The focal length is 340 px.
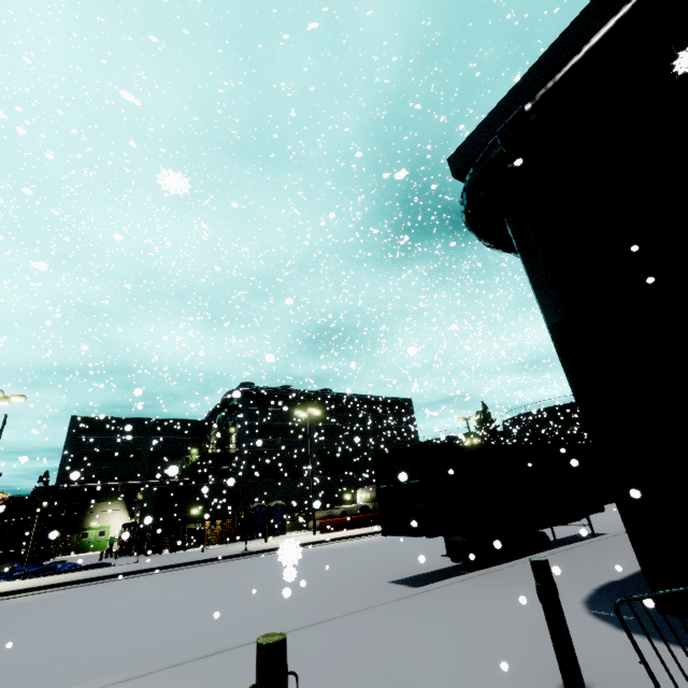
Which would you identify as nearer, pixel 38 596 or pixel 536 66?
pixel 536 66

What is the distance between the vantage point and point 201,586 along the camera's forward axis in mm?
12742

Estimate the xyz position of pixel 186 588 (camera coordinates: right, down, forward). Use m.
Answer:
(-5.79, 8.99, 12.65)

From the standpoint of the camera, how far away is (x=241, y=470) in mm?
34281

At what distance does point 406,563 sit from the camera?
1287 centimetres

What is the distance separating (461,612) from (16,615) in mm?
14312

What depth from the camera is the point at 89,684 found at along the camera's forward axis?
4816 mm

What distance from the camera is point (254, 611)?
28.7ft

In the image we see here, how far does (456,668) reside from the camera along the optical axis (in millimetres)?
4238

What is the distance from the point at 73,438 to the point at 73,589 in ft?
109

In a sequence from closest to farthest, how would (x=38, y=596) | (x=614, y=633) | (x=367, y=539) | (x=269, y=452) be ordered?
(x=614, y=633), (x=38, y=596), (x=367, y=539), (x=269, y=452)

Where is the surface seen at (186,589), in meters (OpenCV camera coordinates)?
(-5.70, 8.89, 12.45)

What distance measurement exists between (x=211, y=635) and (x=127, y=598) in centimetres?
730

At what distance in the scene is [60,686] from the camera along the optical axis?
5617 millimetres

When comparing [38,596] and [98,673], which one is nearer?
[98,673]

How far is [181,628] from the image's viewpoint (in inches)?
314

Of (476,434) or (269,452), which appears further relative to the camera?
(476,434)

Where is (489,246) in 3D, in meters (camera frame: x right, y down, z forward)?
(4.31, -2.88, 10.18)

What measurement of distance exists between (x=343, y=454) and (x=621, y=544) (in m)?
32.3

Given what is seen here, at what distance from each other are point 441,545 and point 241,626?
38.4ft

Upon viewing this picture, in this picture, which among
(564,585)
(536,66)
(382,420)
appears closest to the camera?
(564,585)

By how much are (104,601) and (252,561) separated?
735cm

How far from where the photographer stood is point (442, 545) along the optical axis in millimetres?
16406
